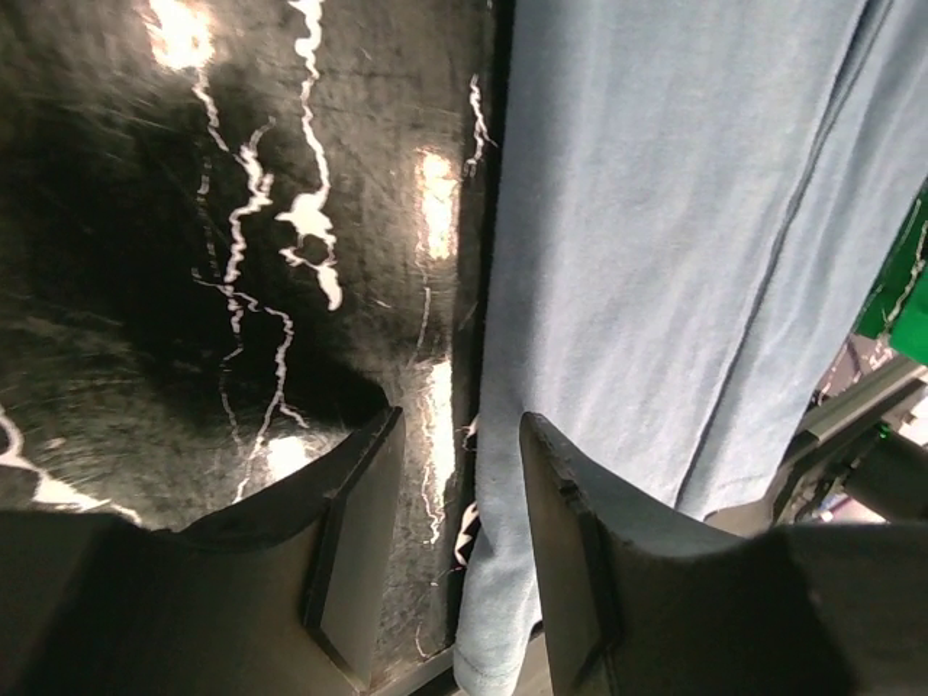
Q: I need the approach-axis distance from the fingertips to the cloth at (717, 158).
A: 7.0 centimetres
Q: left or right of the gripper, the cloth at (717, 158)?
A: Right
